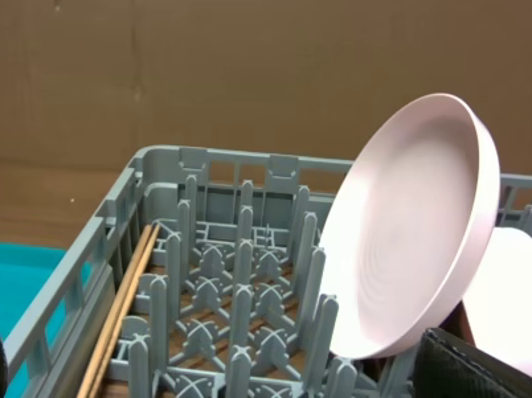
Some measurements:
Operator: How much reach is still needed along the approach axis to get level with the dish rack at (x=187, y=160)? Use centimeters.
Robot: 34.9
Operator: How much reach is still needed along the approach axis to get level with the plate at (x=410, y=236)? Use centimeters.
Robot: 17.2
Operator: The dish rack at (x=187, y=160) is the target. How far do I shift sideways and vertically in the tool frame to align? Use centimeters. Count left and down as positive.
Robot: 2.4, 8.4
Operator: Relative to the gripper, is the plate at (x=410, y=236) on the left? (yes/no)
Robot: No
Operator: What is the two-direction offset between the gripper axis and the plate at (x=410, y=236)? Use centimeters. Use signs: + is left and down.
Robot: -13.2, 7.1
